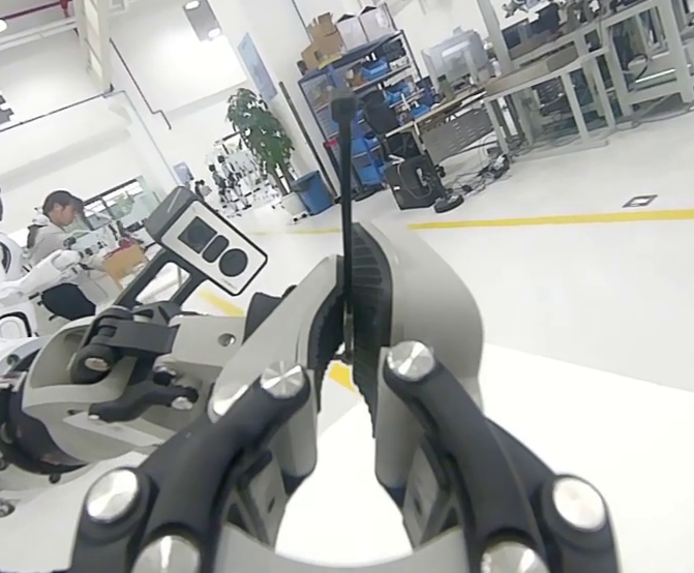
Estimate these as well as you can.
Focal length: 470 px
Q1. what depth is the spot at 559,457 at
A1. approx. 420 millimetres

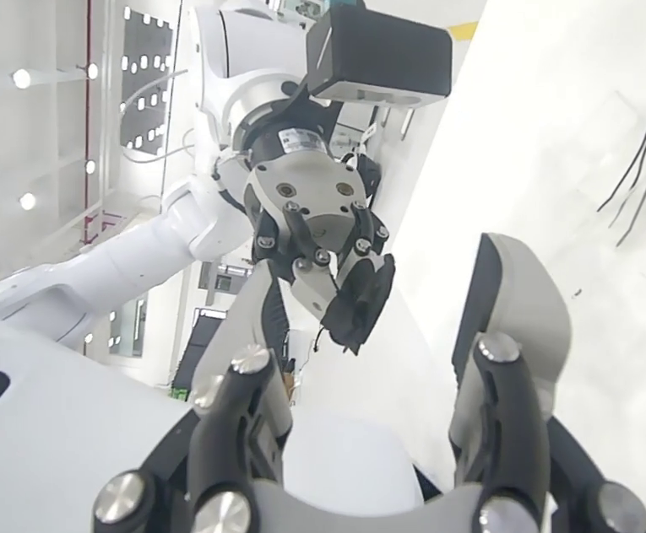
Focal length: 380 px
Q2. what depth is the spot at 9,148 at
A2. approx. 6949 millimetres

